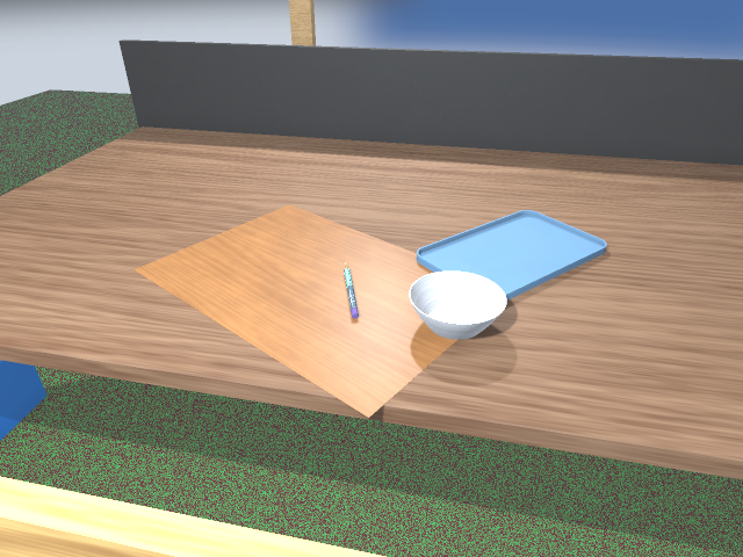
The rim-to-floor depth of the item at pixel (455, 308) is 4 centimetres.
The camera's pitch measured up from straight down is 58°.
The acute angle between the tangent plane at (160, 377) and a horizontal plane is 90°.
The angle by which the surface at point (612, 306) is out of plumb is 90°.
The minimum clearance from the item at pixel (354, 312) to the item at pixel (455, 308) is 8 centimetres.
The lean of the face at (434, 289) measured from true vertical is 32°.
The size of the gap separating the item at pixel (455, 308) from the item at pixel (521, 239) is 2 centimetres.
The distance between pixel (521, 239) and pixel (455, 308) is 25 centimetres.
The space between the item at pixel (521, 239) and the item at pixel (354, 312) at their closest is 11 centimetres.
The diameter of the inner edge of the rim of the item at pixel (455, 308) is 12 centimetres.
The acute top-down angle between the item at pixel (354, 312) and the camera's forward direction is 7°.
